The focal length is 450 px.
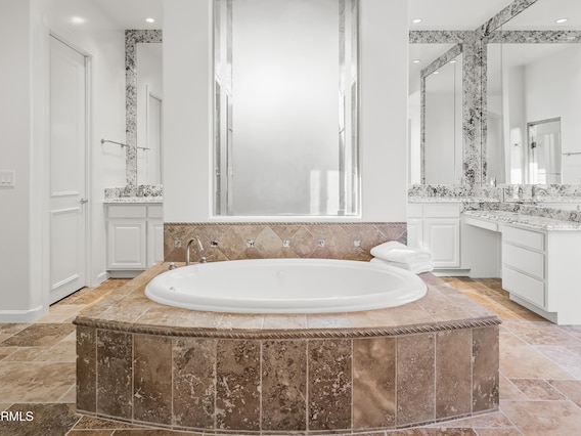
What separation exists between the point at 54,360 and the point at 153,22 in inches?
142

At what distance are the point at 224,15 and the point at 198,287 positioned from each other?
5.91 feet

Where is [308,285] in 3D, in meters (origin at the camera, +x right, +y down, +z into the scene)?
(0.11, 0.40, 2.73)

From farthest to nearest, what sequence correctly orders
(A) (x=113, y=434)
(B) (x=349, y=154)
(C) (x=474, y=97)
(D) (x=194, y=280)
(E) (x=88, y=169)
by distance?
1. (C) (x=474, y=97)
2. (E) (x=88, y=169)
3. (B) (x=349, y=154)
4. (D) (x=194, y=280)
5. (A) (x=113, y=434)

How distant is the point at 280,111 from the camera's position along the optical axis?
121 inches

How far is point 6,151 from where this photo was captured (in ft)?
10.3

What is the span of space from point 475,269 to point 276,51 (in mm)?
3084

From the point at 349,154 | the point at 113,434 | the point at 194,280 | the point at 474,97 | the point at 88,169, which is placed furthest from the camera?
the point at 474,97

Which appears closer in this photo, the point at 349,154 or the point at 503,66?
the point at 349,154

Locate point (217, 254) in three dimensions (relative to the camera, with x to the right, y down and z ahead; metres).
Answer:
(-0.47, 0.23, 2.93)

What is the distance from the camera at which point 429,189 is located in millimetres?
5152

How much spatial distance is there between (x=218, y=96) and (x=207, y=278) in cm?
122

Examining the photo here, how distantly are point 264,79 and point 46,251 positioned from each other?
205 cm

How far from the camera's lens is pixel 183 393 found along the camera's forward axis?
173 centimetres

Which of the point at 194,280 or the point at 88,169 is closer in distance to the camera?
the point at 194,280

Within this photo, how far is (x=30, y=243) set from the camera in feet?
10.3

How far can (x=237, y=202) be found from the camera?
3.05 metres

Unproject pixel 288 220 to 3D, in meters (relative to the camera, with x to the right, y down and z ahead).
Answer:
(-0.01, 0.02, 2.99)

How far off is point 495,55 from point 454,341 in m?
3.81

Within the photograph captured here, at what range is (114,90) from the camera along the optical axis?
4679 millimetres

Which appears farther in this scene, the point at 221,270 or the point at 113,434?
the point at 221,270

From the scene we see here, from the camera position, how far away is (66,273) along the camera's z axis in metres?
3.90

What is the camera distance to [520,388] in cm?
214
